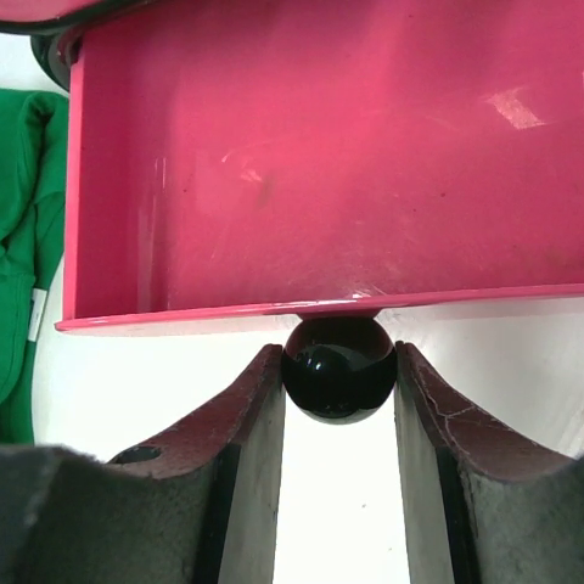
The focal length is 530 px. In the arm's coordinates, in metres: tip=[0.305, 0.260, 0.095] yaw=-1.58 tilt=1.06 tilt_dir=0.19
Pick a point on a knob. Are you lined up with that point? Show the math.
Knob: at (338, 363)
Going straight down, the gripper lands at: (339, 352)
Offset right in the image ~ 0.007 m
Offset up in the image ~ -0.003 m
Image right, in the arm's axes = (cos(yaw), sin(yaw)) = (cos(-1.58), sin(-1.58)) = (-0.009, -1.000)
Image up, in the arm's axes = (-sin(yaw), cos(yaw)) = (1.000, -0.009)
Move = offset right * image right + offset up * image up = 0.007 * (-0.009, -1.000) + (-0.003) * (1.000, -0.009) = (-0.003, -0.007) m
Target = tip + move = (0.305, 0.260) + (-0.003, -0.007) = (0.302, 0.253) m
Distance to move = sqrt((-0.003)**2 + (-0.007)**2) = 0.008 m
Lined up (within 0.02 m)? 0.008 < 0.02, so yes
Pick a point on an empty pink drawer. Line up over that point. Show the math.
Empty pink drawer: at (380, 158)
Going straight down, the gripper lands at: (339, 352)
Offset right in the image ~ 0.010 m
Offset up in the image ~ 0.060 m
Image right, in the arm's axes = (cos(yaw), sin(yaw)) = (cos(-1.58), sin(-1.58)) = (-0.009, -1.000)
Image up, in the arm's axes = (-sin(yaw), cos(yaw)) = (1.000, -0.009)
Move = offset right * image right + offset up * image up = 0.010 * (-0.009, -1.000) + 0.060 * (1.000, -0.009) = (0.060, -0.011) m
Target = tip + move = (0.305, 0.260) + (0.060, -0.011) = (0.365, 0.249) m
Distance to move = sqrt(0.060**2 + (-0.011)**2) = 0.061 m
Lined up already (within 0.02 m)? 0.061 >= 0.02, so no
